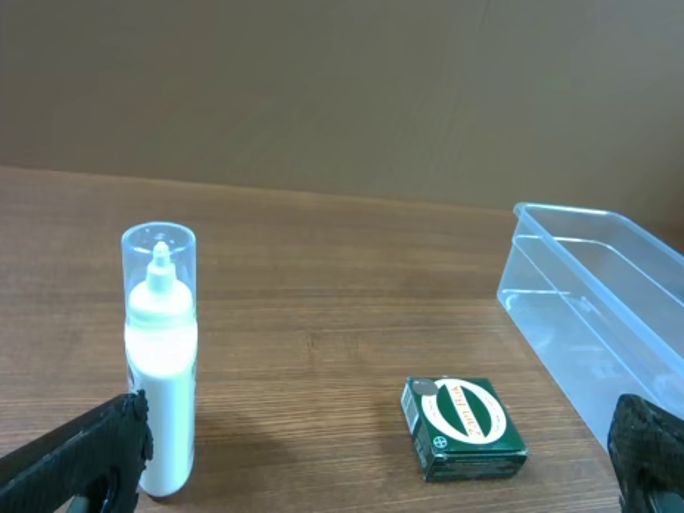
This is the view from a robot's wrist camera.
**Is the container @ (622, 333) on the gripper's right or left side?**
Right

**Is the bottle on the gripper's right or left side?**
Left

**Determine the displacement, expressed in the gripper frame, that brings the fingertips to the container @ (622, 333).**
Right: 16.4 cm, down: 12.3 cm and forward: 19.6 cm

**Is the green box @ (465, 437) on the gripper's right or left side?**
Right

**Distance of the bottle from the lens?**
20.0 cm

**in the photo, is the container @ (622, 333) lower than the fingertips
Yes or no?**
No

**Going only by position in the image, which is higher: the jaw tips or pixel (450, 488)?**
The jaw tips

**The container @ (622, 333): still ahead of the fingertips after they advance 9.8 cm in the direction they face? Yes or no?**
Yes

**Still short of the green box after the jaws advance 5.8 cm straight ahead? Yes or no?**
Yes

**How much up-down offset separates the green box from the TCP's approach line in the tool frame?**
Down: 15.7 cm

